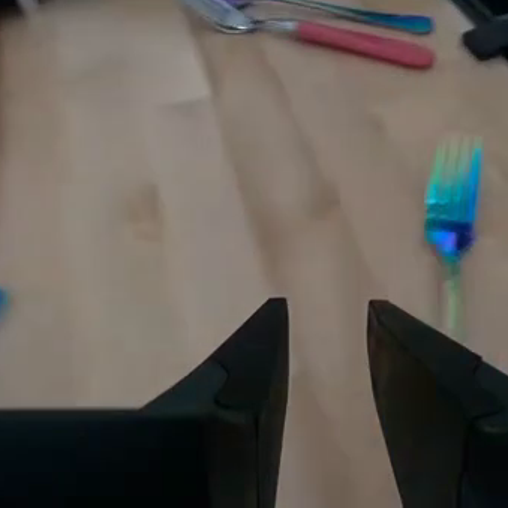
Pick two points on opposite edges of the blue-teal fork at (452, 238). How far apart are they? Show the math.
Physical span ≈ 2.3 cm
Endpoints: (426, 236), (472, 240)
Span in the image = √((472 − 426)² + (240 − 236)²) = 46 px
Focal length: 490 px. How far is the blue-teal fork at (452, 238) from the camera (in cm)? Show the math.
Depth = focal length × physical span / span in the image = 490 × 2.3 / 46 = 24.5 cm
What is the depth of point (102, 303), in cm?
23.3
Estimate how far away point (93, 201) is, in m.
0.268
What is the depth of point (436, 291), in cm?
23.2
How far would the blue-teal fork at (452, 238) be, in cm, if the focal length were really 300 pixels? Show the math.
Depth = focal length × physical span / span in the image = 300 × 2.3 / 46 = 15.0 cm
